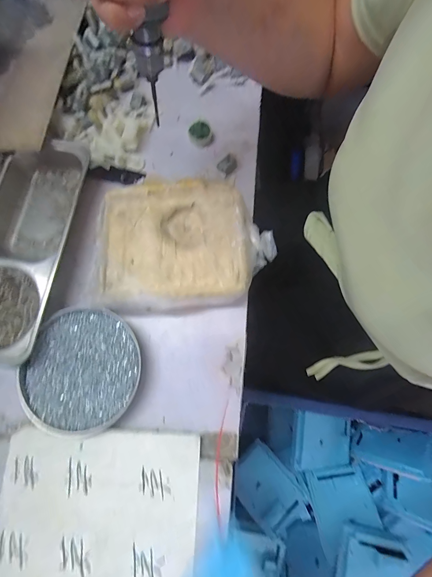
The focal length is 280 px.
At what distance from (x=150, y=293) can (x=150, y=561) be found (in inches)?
10.93

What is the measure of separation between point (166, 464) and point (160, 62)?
1.253 ft

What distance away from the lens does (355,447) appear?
67.0 cm

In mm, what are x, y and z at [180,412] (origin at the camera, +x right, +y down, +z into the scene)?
(-42, 142, 319)

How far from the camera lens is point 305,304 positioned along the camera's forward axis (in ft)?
1.444

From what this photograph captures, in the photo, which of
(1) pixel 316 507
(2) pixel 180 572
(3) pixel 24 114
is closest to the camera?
(2) pixel 180 572

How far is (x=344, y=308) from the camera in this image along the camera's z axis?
1.420 feet

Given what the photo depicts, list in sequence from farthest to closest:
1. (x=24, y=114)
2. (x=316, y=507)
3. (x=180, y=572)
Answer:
1. (x=316, y=507)
2. (x=24, y=114)
3. (x=180, y=572)

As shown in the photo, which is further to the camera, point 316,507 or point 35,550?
point 316,507

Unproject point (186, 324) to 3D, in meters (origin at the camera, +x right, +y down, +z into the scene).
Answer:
(-0.037, 0.045, 0.343)

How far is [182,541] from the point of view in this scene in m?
0.287

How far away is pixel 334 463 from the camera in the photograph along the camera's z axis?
65.6cm

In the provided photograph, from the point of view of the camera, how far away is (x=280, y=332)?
44.6 cm

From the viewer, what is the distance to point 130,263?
34.3 centimetres

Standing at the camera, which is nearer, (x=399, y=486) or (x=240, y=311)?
(x=240, y=311)

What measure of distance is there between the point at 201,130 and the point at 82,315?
30.2 cm

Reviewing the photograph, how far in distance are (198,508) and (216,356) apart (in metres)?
0.159

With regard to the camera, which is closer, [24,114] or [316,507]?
[24,114]

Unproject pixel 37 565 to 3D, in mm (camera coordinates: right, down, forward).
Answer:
(-183, 284, 285)

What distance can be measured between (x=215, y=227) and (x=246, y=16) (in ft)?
0.636

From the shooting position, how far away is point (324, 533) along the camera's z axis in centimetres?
57.5

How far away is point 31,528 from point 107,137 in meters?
0.485

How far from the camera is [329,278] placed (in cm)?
42.7
